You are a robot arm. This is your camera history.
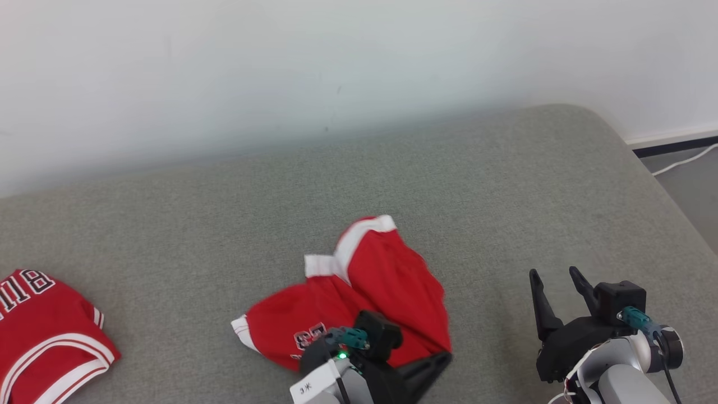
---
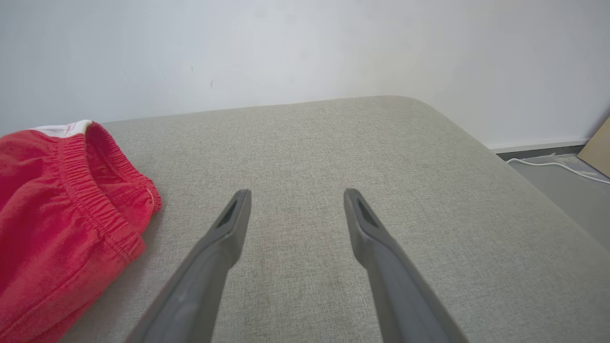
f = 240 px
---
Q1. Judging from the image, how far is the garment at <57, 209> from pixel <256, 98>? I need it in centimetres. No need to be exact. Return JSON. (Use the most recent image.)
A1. {"result_cm": 45}

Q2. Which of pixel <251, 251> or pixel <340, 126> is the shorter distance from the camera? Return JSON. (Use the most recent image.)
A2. {"result": "pixel <251, 251>"}

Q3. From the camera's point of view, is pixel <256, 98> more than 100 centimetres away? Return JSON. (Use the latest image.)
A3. {"result": false}

